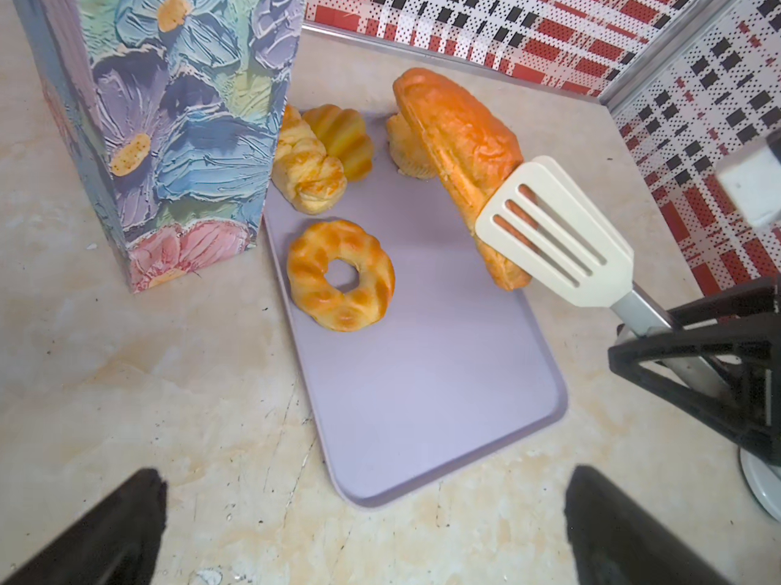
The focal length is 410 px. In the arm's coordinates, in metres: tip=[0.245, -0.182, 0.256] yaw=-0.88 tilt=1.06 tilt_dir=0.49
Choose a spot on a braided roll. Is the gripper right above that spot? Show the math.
Braided roll: pixel (310, 169)
Going straight down, the gripper lands at: (245, 523)
Error right in the image ≈ 0.019 m
Error up in the image ≈ 0.274 m
Image right, in the arm's axes = (cos(yaw), sin(yaw)) = (cos(-0.88), sin(-0.88)) = (0.637, -0.771)
Image up, in the arm's axes = (-sin(yaw), cos(yaw)) = (0.771, 0.637)
Move = error right × image right + error up × image up = 0.019 × (0.637, -0.771) + 0.274 × (0.771, 0.637) = (0.223, 0.160) m
Goal = tip + move = (0.245, -0.182) + (0.223, 0.160) = (0.468, -0.022) m
Distance to move = √(0.223² + 0.160²) = 0.274 m
Lined up (within 0.02 m)? 0.274 ≥ 0.02, so no
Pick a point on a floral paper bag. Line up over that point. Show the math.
Floral paper bag: pixel (164, 55)
Going straight down, the gripper lands at: (245, 523)
Error right in the image ≈ -0.081 m
Error up in the image ≈ 0.169 m
Image right, in the arm's axes = (cos(yaw), sin(yaw)) = (cos(-0.88), sin(-0.88)) = (0.637, -0.771)
Image up, in the arm's axes = (-sin(yaw), cos(yaw)) = (0.771, 0.637)
Move = error right × image right + error up × image up = -0.081 × (0.637, -0.771) + 0.169 × (0.771, 0.637) = (0.079, 0.170) m
Goal = tip + move = (0.245, -0.182) + (0.079, 0.170) = (0.324, -0.012) m
Distance to move = √(0.079² + 0.170²) = 0.187 m
Lined up before the move (within 0.02 m)? 0.187 ≥ 0.02, so no
